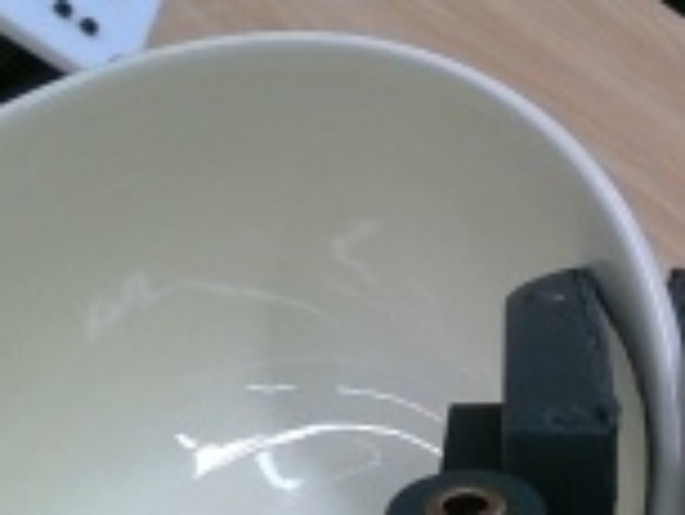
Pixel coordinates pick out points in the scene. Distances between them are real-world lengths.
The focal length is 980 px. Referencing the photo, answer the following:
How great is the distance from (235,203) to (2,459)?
57 millimetres

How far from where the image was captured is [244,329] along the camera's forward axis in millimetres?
183

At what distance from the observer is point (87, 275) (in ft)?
0.586

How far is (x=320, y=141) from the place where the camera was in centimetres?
16.8

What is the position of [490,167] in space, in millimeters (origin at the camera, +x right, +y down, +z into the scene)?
(22, -13, 144)

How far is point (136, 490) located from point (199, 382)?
0.021 metres

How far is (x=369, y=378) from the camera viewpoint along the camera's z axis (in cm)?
17.9

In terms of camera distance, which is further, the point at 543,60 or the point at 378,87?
the point at 543,60

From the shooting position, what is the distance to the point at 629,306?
0.308 feet

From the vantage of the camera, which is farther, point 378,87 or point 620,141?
point 620,141

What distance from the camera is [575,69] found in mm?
471

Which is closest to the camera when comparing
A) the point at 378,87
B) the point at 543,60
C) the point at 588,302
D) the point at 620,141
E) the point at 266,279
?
the point at 588,302

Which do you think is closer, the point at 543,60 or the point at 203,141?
the point at 203,141

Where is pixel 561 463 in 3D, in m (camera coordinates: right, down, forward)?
(0.017, 0.016, 0.073)

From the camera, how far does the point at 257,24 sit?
498 mm

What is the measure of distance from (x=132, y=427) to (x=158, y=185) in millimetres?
43

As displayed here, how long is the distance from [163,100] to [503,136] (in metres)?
0.060

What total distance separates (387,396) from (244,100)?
0.057 metres

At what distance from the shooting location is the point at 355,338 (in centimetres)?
17.9

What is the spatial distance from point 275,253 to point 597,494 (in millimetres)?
112

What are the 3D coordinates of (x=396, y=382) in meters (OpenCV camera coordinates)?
(0.010, 0.023, 0.177)

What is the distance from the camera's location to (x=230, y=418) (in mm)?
184

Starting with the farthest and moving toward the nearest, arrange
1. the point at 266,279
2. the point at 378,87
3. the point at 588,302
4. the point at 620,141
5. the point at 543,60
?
the point at 543,60
the point at 620,141
the point at 266,279
the point at 378,87
the point at 588,302
